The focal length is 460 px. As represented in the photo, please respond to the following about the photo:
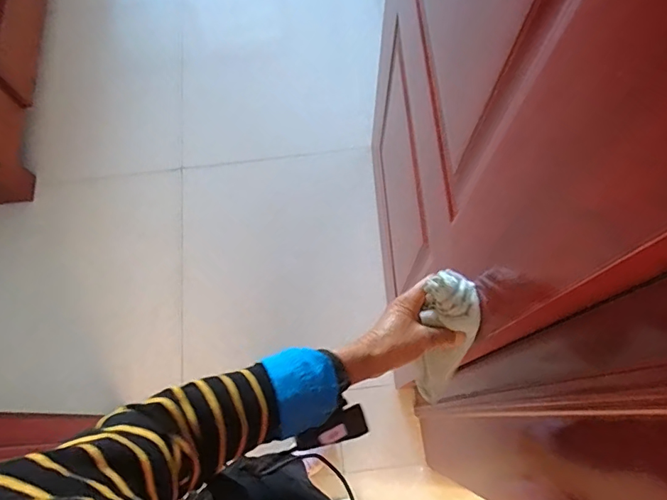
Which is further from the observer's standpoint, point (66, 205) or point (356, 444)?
point (66, 205)

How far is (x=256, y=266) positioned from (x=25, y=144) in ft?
2.89

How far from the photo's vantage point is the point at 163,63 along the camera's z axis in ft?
5.86

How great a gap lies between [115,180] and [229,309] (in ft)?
1.96

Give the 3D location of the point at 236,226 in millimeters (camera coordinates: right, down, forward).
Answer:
(-344, -84, 1621)

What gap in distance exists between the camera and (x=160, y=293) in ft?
5.19

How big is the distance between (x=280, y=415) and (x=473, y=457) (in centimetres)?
95.9

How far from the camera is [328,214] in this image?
5.317 feet

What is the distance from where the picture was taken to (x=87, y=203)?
1625mm

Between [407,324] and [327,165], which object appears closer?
[407,324]

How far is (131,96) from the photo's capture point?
1.76m

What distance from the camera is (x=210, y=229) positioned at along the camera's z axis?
159.9 cm

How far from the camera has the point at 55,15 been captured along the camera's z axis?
5.619 feet

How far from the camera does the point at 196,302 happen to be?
1.56m

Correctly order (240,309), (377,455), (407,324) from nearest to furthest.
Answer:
(407,324) → (377,455) → (240,309)

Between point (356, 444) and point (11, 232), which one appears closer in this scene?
point (356, 444)

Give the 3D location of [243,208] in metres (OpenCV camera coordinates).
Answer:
(-0.318, -0.147, 1.620)

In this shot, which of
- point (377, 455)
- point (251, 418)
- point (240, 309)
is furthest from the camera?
point (240, 309)

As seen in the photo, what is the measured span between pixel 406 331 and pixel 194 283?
4.049 feet

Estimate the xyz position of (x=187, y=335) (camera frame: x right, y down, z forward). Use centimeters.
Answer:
(-48.8, 28.7, 153.8)

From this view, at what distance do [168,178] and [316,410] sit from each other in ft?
4.42

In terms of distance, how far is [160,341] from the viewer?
1.55 m

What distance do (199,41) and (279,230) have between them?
1011mm
